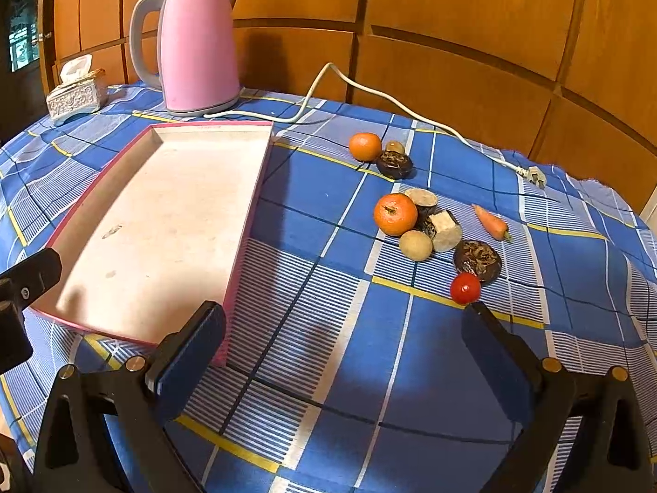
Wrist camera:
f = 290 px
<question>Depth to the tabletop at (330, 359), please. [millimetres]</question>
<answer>165 millimetres</answer>
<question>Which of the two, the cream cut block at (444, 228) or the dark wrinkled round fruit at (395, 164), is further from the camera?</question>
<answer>The dark wrinkled round fruit</answer>
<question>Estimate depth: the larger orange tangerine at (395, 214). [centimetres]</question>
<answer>24.8 centimetres</answer>
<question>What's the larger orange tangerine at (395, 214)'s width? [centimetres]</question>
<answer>3.8 centimetres</answer>
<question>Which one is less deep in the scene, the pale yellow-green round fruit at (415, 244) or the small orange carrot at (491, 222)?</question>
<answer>The pale yellow-green round fruit</answer>
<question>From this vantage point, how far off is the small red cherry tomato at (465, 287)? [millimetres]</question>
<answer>203 millimetres</answer>
